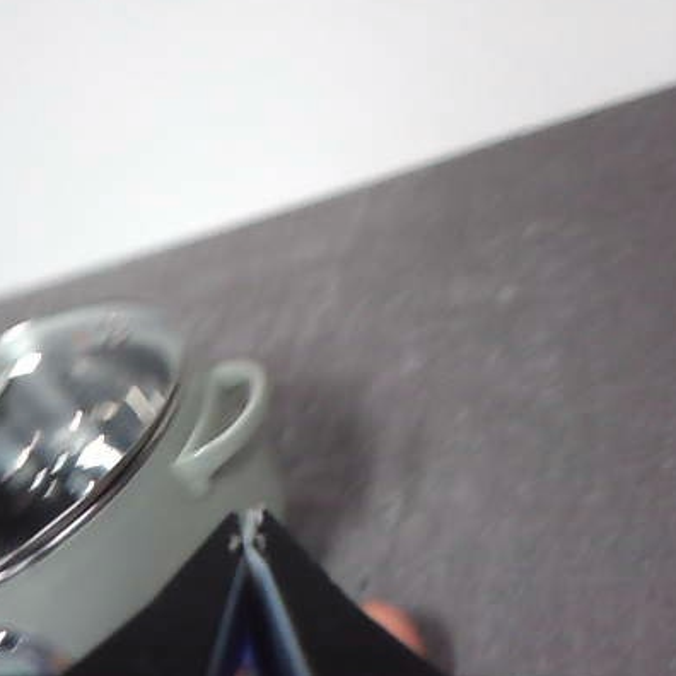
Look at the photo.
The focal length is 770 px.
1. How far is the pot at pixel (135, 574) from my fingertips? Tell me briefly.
8.5 inches away.
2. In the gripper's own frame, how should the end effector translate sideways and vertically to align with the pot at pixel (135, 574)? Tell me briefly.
The gripper should go 1.9 inches left and 5.0 inches down.
